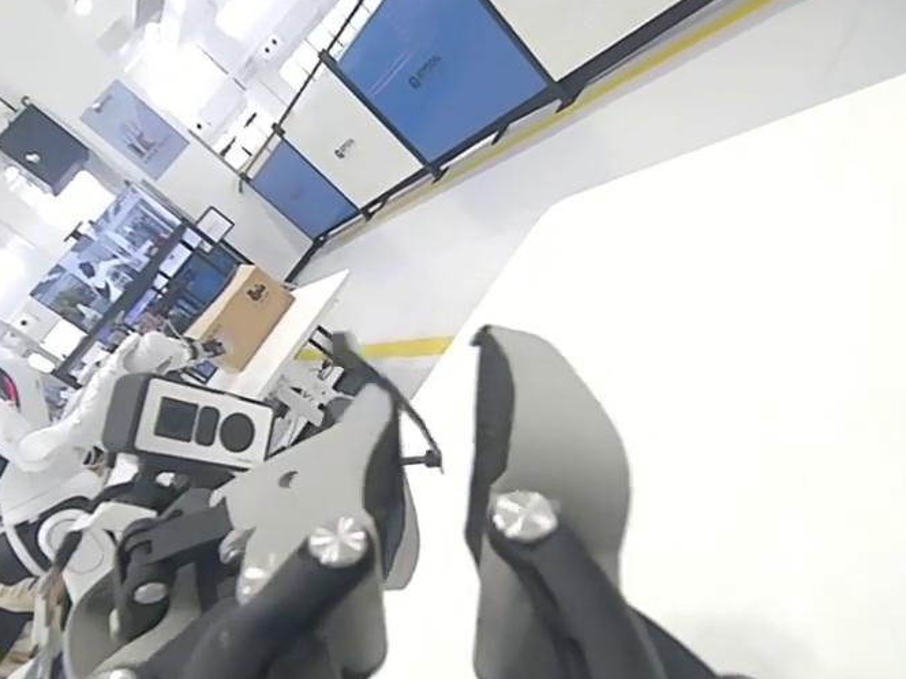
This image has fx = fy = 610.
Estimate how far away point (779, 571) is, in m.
0.274
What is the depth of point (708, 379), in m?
0.379
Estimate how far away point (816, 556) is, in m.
0.267
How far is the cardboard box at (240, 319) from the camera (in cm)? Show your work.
Actual span ~ 25.1 cm
Edge pixels: (221, 343), (273, 280)
Span in pixels = sqrt((273 - 221)**2 + (343 - 280)**2) = 82 px
Distance from the camera = focal length * actual span / span in pixels = 610 * 25.1 / 82 = 186.7 cm
